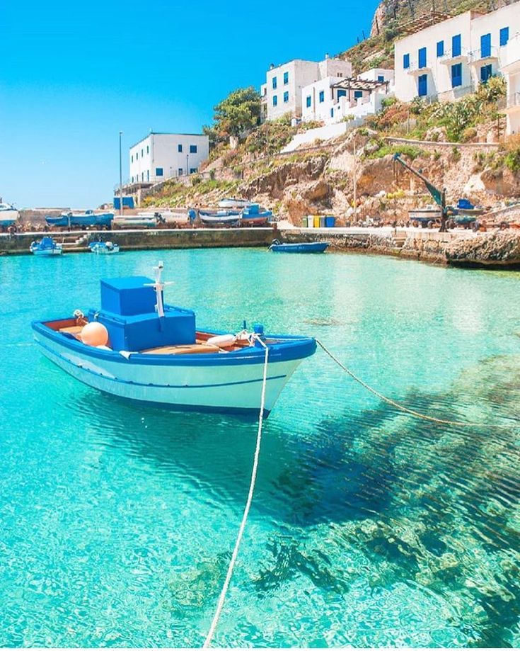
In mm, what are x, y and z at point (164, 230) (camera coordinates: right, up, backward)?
(-8124, 8064, -51594)

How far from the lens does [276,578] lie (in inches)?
221

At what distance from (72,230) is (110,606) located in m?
51.6

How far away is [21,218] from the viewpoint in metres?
55.4

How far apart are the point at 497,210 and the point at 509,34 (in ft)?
56.6

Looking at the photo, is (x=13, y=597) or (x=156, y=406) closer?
(x=13, y=597)

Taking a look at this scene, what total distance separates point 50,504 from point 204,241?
45520 millimetres

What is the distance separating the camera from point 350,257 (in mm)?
39219

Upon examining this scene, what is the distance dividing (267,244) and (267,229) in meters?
1.44

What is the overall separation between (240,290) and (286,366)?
1704cm

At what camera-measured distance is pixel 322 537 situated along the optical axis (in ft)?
20.4

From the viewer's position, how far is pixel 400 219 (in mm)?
46812

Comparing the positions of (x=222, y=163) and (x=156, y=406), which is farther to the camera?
(x=222, y=163)

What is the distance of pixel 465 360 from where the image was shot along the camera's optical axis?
43.5 feet

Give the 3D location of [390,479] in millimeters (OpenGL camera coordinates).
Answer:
(1612, -1899, -7469)

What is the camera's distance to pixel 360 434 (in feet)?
29.5

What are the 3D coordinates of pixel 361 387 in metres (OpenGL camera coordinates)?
(1.88, -1.16, -11.29)

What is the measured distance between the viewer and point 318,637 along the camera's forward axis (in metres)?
4.91

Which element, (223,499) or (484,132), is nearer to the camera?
(223,499)

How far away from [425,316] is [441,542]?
1313 centimetres

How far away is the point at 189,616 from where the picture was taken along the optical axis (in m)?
5.11

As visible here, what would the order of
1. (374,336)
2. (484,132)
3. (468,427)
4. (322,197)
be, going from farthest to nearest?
(322,197)
(484,132)
(374,336)
(468,427)

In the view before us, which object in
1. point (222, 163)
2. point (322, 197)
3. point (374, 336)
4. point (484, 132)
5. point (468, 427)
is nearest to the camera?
point (468, 427)
